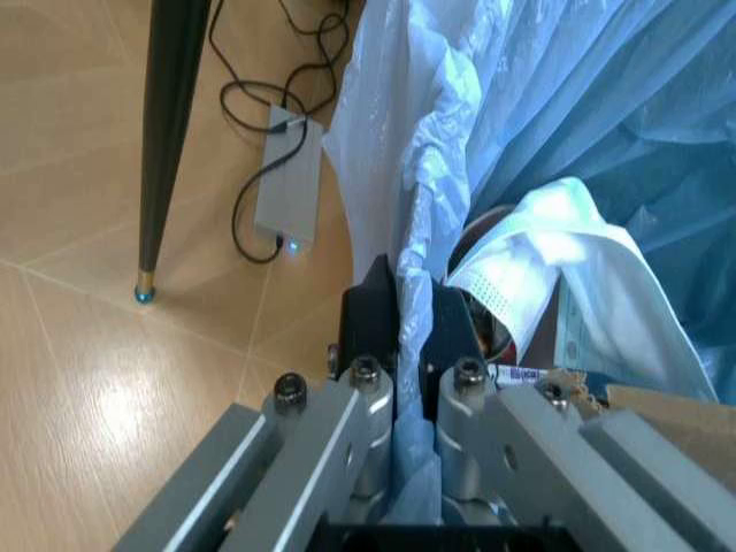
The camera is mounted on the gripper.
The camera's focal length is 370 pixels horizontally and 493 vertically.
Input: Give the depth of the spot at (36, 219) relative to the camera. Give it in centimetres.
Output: 64.3
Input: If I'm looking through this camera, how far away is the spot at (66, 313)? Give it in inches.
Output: 24.6
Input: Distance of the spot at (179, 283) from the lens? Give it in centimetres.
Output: 71.2
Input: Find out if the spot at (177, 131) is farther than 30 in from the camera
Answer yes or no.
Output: No.
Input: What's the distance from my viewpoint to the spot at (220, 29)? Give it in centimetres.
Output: 91.0
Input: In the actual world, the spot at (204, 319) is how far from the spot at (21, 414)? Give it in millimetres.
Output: 281
